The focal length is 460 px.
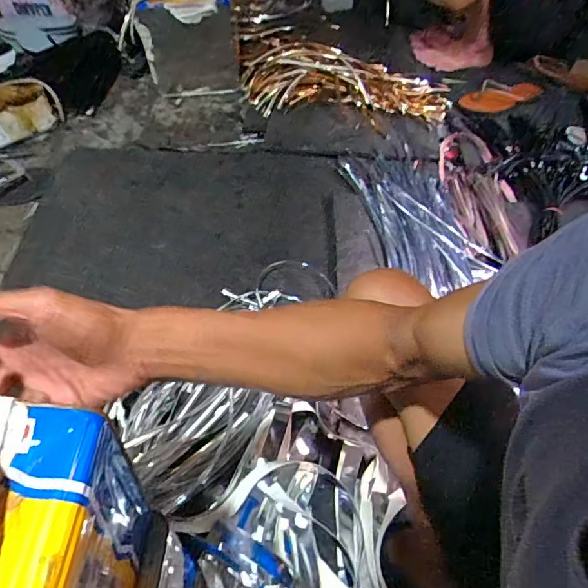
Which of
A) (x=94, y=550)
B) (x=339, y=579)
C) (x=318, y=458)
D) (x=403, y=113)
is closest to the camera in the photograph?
(x=94, y=550)

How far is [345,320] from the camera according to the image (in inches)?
15.36

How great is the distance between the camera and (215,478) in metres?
0.720

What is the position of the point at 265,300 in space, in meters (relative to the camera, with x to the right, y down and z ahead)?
(-0.053, 0.012, 0.874)

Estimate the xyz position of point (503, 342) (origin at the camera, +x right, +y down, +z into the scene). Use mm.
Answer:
(133, 31, 295)

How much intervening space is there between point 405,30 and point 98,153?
90.3cm

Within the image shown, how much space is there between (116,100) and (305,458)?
1.072 metres

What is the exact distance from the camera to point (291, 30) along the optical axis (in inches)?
55.84

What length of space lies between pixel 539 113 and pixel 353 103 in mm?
467

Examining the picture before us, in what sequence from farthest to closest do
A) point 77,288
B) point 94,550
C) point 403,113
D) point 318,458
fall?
point 403,113
point 77,288
point 318,458
point 94,550

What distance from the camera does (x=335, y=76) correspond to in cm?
121.9

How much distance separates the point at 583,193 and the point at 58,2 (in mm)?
1617

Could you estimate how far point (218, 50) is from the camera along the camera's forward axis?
1.240 metres

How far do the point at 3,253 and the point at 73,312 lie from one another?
0.771 m

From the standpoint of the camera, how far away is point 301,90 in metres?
1.231

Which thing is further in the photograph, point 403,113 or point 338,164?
point 403,113

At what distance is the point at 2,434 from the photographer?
279mm

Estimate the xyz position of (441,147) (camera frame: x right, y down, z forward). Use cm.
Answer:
(36.3, -36.0, 113.4)

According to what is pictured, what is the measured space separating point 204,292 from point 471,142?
29.33 inches

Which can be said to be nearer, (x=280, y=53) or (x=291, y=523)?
(x=291, y=523)

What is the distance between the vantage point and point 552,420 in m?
0.246

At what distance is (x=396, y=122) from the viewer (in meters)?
1.177

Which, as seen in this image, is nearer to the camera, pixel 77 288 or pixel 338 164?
pixel 77 288
